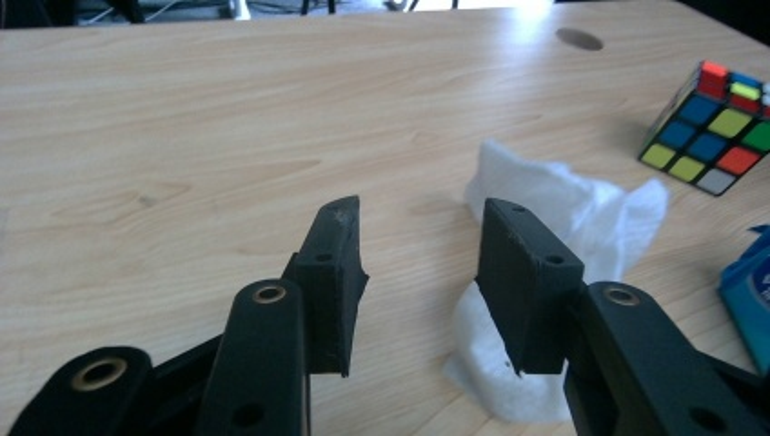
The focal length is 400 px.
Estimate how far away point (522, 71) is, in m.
0.34
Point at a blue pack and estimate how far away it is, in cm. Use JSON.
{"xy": [745, 287], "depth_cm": 18.7}
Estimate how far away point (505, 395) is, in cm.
15.1
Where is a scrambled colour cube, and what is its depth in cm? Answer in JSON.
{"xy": [707, 142], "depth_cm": 24.6}
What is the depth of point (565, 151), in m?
0.27
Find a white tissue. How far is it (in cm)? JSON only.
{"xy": [602, 218], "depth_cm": 17.6}
